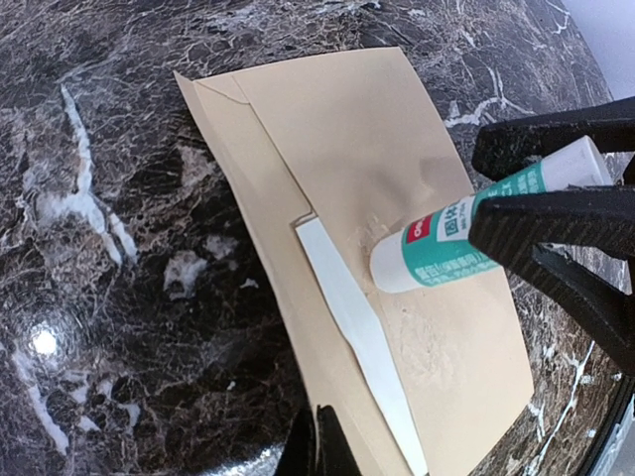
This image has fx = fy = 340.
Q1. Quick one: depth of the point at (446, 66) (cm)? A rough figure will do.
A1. Estimated at 17 cm.

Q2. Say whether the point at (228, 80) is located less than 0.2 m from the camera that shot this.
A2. Yep

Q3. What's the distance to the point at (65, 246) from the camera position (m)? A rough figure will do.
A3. 0.09 m, roughly.

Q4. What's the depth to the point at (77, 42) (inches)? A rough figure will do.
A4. Roughly 4 in from the viewpoint.

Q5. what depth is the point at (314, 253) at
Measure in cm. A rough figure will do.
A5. I'd say 12 cm.

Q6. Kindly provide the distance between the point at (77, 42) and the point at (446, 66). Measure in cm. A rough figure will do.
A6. ~19 cm

